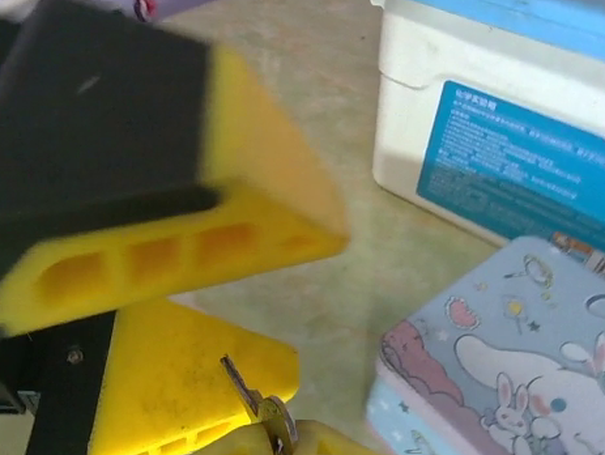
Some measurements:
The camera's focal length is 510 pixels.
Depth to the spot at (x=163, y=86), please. 79 millimetres
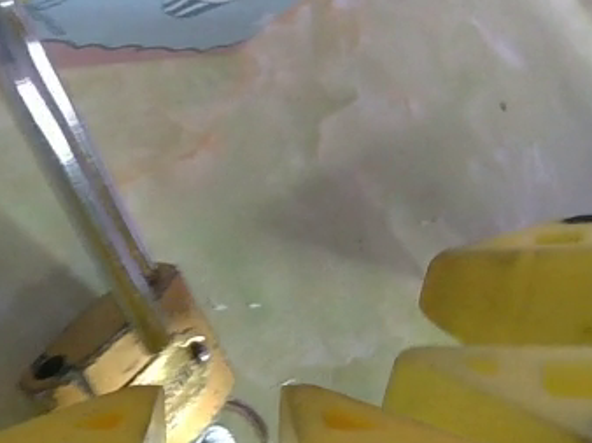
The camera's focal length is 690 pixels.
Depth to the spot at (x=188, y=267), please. 136 millimetres
